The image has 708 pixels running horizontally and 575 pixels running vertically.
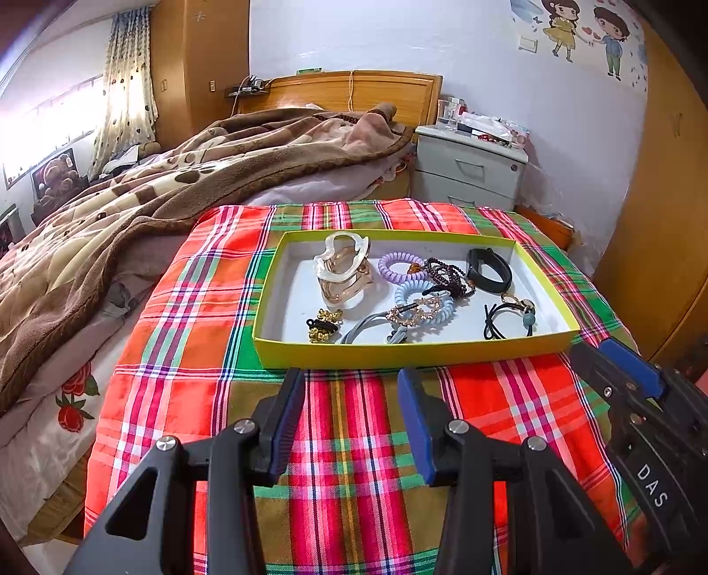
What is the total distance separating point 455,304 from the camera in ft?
0.807

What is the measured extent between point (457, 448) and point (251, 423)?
64 mm

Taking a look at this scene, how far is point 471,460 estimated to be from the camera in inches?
2.37

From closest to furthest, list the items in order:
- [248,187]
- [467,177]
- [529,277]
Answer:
1. [529,277]
2. [248,187]
3. [467,177]

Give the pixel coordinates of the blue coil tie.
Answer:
(444, 313)

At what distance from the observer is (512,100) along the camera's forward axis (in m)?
0.841

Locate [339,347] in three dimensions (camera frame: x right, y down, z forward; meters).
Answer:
(-0.007, 0.028, 0.173)

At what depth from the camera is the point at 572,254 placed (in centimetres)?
105.4

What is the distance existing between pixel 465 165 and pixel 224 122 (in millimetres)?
1192

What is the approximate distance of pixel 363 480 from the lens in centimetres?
13.8

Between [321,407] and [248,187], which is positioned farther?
[248,187]

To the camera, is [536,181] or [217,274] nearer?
[217,274]

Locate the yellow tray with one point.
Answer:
[416, 354]

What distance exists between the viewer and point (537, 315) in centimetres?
23.7

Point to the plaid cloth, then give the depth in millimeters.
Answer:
[354,442], 156 millimeters

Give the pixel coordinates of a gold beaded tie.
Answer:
[325, 331]

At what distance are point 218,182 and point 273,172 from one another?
12.9cm

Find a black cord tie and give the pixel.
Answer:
[509,319]

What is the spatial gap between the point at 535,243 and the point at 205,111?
2063 millimetres

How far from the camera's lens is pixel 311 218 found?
1.177ft

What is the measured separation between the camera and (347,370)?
0.194 metres

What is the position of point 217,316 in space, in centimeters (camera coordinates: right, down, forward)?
(-12.2, 1.2, 23.0)
